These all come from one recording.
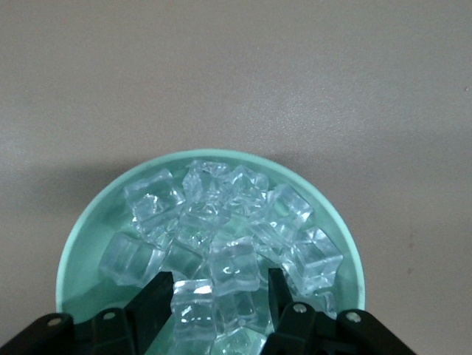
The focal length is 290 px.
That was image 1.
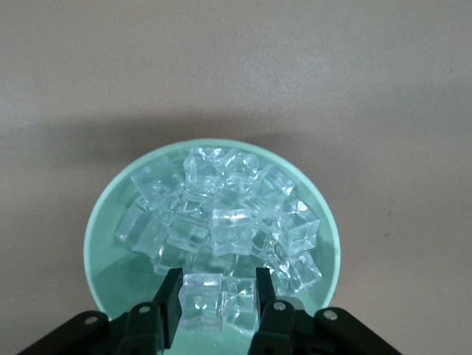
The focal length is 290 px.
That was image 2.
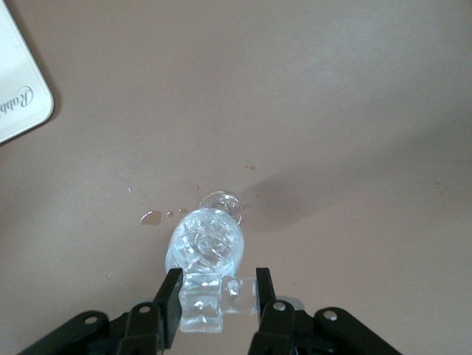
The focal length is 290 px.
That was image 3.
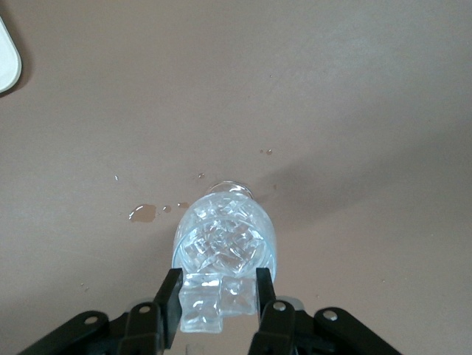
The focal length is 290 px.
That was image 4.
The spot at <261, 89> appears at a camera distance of 356 millimeters.
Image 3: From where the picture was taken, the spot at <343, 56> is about 414 millimeters away.
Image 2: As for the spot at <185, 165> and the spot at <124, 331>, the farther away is the spot at <185, 165>.
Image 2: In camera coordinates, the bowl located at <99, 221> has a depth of 149 millimeters.
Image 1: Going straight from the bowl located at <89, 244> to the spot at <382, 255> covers 165 millimeters.
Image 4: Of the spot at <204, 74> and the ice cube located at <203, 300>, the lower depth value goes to the ice cube located at <203, 300>.
